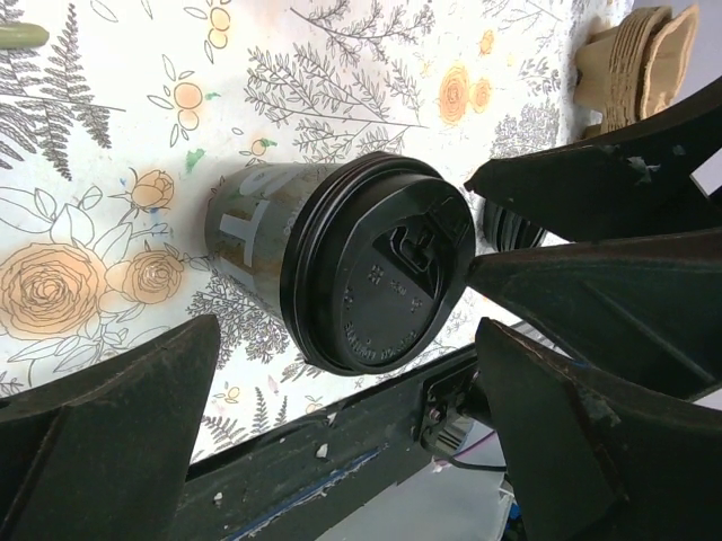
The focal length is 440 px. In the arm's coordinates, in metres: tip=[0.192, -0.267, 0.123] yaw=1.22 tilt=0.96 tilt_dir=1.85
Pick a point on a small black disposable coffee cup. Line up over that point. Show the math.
Small black disposable coffee cup: at (354, 253)
Where the gripper would land: (347, 327)
Offset right in the image ≈ 0.002 m
Offset up in the image ≈ 0.026 m
Image right, in the arm's axes = (cos(yaw), sin(yaw)) = (cos(1.22), sin(1.22)) = (0.344, 0.939)
Image up, in the arm's axes = (-sin(yaw), cos(yaw)) = (-0.939, 0.344)
Move = offset right × image right + offset up × image up = 0.002 × (0.344, 0.939) + 0.026 × (-0.939, 0.344) = (-0.024, 0.011) m
New position = tip + move = (0.192, -0.267) + (-0.024, 0.011) = (0.168, -0.256) m
Distance to move = √((-0.024)² + 0.011²) = 0.026 m
Lined up before moving (within 0.02 m)? 0.026 ≥ 0.02, so no
